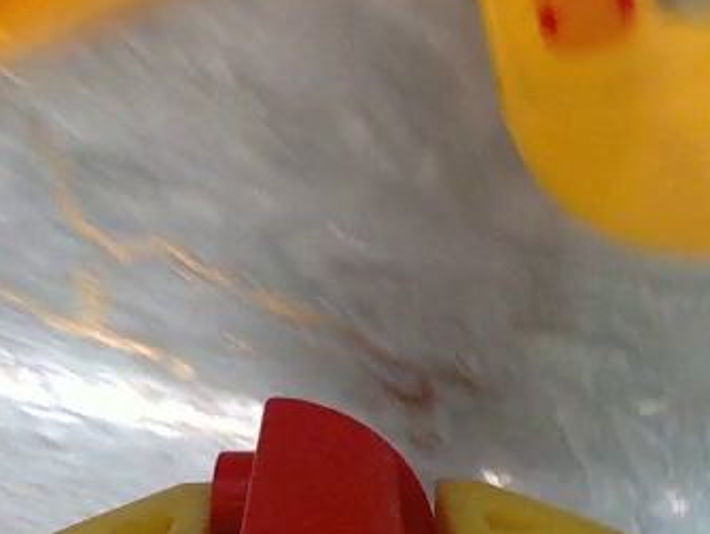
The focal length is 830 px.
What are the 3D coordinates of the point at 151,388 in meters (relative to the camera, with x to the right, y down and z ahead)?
(-0.031, 0.019, 0.128)

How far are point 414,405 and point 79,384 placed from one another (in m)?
0.05

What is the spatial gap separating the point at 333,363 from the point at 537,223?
0.04 m

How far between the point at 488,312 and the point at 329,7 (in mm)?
48

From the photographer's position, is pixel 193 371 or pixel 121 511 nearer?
pixel 121 511

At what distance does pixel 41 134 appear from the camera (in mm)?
121

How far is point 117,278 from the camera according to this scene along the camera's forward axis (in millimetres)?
125

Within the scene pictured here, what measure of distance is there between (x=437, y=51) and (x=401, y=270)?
31 mm

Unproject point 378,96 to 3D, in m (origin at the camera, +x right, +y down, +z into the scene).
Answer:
(0.003, -0.024, 0.113)

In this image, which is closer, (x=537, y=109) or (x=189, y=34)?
(x=537, y=109)

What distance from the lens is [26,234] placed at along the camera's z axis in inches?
4.92

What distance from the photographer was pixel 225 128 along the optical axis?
0.383 ft

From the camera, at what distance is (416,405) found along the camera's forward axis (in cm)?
12.3

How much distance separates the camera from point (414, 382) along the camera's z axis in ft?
0.40

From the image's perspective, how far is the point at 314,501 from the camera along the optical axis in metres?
0.08

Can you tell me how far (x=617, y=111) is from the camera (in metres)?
0.08

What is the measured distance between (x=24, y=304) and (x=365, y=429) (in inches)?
2.58

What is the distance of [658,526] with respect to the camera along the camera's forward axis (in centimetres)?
12.2

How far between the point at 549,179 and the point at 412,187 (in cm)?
3.6

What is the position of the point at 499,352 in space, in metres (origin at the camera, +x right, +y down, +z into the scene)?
(0.020, 0.012, 0.119)

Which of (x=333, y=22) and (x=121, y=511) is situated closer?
(x=121, y=511)
